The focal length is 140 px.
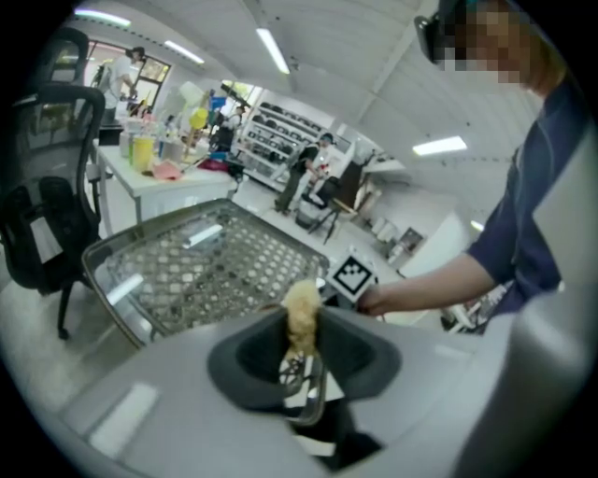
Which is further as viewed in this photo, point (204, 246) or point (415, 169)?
point (415, 169)

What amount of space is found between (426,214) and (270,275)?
4.414m

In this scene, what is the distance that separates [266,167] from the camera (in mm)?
3309

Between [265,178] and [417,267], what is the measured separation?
435.9 cm

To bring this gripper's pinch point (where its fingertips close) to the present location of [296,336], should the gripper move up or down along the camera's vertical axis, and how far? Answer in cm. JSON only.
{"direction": "down", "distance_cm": 2.2}

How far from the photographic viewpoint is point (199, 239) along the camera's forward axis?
0.379 meters

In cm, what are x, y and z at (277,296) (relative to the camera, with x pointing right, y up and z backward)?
(-6.5, -15.8, -37.1)

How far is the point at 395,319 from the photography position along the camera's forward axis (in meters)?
1.545

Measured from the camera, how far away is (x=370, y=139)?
9.635 feet

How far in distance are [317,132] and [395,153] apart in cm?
207.6

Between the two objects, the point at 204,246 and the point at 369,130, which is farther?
the point at 369,130

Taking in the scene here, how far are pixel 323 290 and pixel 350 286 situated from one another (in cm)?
6.8

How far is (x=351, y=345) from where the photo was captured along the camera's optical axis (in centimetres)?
6.6

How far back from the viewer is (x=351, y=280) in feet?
0.716

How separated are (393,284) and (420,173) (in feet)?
14.164

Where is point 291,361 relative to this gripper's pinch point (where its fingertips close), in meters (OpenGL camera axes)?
(-0.027, -0.211, -0.137)

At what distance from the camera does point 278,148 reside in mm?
3075

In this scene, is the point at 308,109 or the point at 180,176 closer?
the point at 180,176

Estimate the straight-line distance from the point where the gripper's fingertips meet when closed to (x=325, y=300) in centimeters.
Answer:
14.5

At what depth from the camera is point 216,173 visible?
1.820 ft

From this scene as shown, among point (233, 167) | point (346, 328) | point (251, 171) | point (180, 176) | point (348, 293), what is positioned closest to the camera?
point (346, 328)

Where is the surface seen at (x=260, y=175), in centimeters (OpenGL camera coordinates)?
(-102.5, 163.7, -331.7)

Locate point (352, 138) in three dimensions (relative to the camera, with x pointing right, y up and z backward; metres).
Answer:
(1.746, 3.395, -3.983)

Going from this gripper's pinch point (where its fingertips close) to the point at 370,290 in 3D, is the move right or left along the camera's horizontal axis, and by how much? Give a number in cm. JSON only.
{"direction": "right", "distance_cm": 12.0}

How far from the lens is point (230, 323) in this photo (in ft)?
0.229

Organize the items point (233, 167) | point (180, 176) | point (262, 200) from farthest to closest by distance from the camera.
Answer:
1. point (262, 200)
2. point (233, 167)
3. point (180, 176)

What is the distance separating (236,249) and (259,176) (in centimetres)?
337.7
